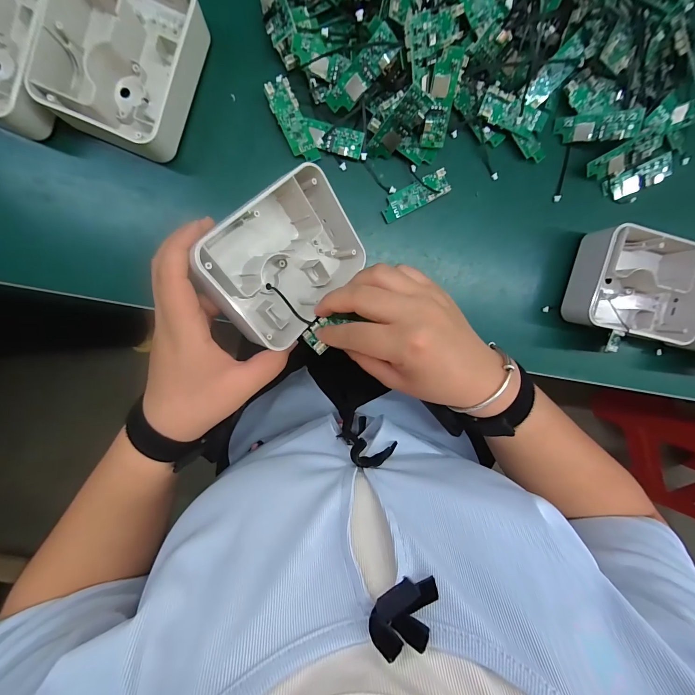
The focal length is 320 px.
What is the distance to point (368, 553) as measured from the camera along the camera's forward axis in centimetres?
19.7

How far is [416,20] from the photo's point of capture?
0.805 feet

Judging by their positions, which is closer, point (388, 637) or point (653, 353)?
point (388, 637)

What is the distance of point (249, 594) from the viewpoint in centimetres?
17.1

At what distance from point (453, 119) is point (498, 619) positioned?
0.395 m

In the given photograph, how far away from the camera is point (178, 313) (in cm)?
21.2

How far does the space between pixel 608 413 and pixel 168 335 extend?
1362mm

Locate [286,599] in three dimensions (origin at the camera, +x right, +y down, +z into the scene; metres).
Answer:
(-0.033, 0.135, 0.172)

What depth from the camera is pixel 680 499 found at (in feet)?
3.173

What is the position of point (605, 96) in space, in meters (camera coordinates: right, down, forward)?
(0.248, -0.241, 0.307)

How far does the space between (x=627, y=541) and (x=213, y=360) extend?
0.338 metres

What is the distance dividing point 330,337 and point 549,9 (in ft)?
1.116

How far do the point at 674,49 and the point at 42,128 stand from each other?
0.576 metres

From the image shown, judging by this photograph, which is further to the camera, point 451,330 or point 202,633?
point 451,330

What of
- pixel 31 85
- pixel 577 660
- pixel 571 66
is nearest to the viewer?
pixel 577 660

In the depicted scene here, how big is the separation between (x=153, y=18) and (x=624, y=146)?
443 millimetres

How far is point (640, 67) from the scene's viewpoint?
29.3 centimetres

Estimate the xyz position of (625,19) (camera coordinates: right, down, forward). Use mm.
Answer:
(248, -292, 285)

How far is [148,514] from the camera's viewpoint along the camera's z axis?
26.5 cm

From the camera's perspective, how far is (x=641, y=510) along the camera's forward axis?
10.71 inches

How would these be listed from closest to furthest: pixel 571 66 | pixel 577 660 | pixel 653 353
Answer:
pixel 577 660, pixel 571 66, pixel 653 353

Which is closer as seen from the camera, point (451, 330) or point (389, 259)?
point (451, 330)

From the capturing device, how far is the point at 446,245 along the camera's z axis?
331 mm
